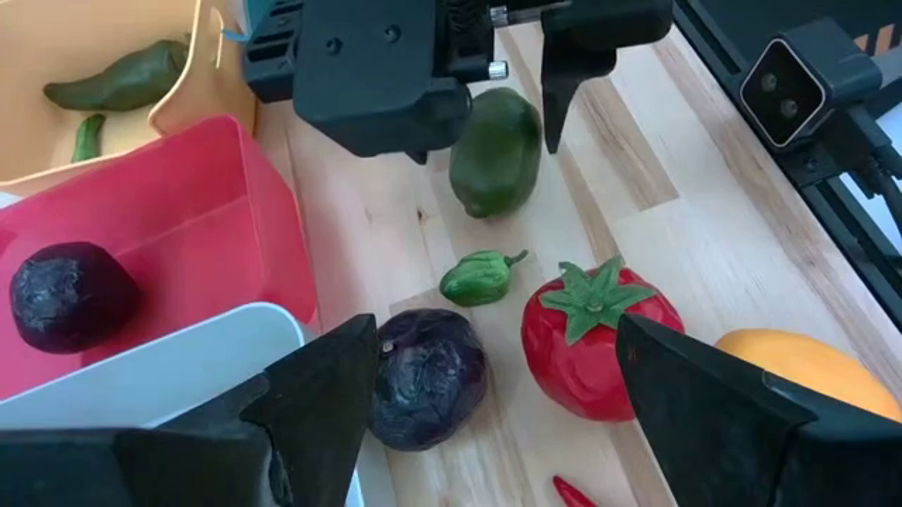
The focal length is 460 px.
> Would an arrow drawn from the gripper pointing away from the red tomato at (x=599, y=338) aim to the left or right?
left
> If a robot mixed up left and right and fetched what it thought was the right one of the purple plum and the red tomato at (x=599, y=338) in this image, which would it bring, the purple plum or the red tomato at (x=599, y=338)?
the purple plum
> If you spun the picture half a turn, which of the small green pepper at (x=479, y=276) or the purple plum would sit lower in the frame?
the small green pepper
